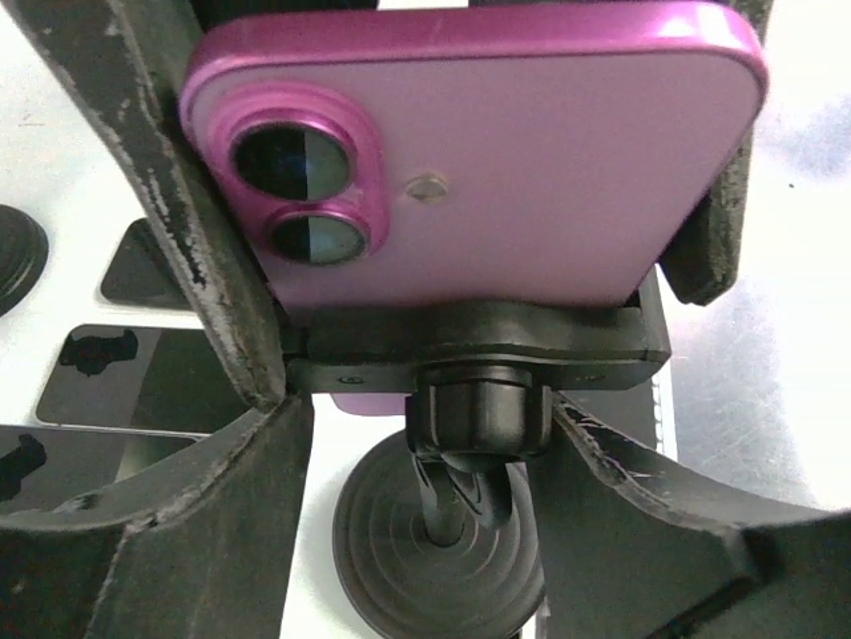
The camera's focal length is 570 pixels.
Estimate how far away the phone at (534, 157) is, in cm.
7.3
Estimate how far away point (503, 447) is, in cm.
10.6
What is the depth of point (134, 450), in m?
0.33
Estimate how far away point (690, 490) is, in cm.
7.7
